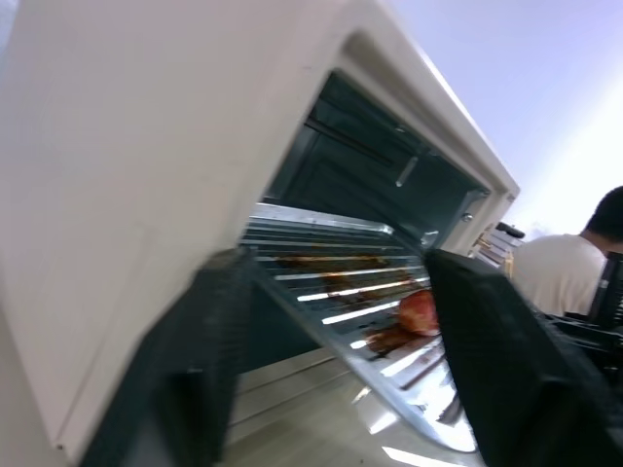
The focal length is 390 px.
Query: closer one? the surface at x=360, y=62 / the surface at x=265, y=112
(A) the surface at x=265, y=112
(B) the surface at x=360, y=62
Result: A
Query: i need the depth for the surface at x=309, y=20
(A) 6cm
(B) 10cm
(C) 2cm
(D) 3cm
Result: B
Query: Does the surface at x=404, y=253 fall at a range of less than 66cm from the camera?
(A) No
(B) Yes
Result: B
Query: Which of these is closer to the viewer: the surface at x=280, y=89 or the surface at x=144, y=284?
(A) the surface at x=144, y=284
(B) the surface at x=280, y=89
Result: B
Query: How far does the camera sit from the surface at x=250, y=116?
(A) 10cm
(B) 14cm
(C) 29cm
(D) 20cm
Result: A
